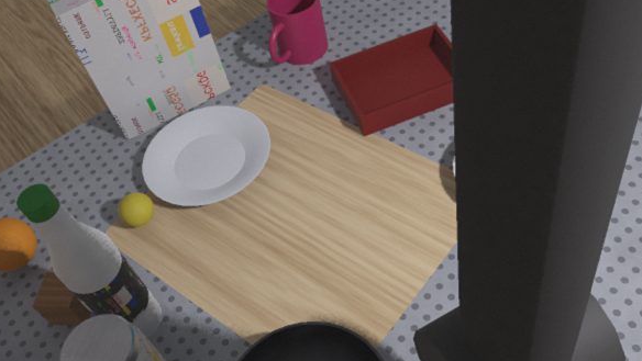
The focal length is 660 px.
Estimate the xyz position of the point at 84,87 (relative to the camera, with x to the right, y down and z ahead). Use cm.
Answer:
(-70.9, -27.9, 198.7)

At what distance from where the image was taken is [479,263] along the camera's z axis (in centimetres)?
31.9

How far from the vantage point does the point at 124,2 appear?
2.609 feet

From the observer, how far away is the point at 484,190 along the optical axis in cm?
27.6

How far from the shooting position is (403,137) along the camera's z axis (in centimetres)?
84.9

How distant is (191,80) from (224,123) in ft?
0.26

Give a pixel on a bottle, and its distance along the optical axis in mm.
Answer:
[89,262], 612 mm

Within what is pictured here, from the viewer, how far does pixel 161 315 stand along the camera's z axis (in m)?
0.74

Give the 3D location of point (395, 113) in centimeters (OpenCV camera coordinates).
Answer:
(9.5, -8.6, 84.9)

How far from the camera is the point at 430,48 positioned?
94.1 centimetres

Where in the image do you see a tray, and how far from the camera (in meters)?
(396, 79), 0.913 meters

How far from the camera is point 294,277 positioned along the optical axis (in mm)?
744

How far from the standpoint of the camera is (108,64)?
0.84 m
